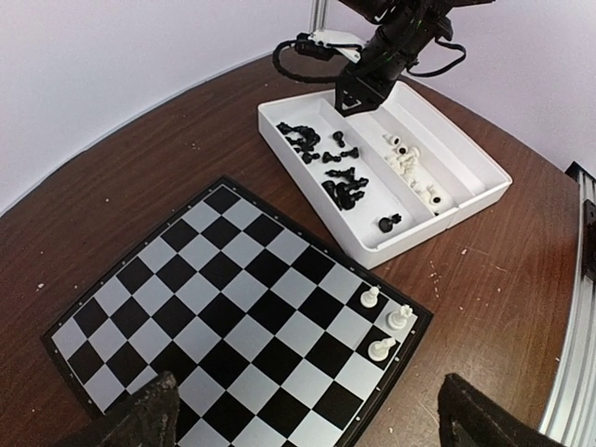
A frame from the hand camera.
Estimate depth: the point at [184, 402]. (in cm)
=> Roughly 21.7 cm from the viewpoint.
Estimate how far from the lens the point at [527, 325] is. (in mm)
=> Its depth is about 295 mm.
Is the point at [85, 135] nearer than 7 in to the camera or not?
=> No.
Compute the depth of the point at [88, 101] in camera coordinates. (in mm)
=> 383 mm or so.
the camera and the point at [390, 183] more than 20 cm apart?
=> Yes.
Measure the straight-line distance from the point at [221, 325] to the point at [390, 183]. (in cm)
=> Estimated: 26.0 cm.
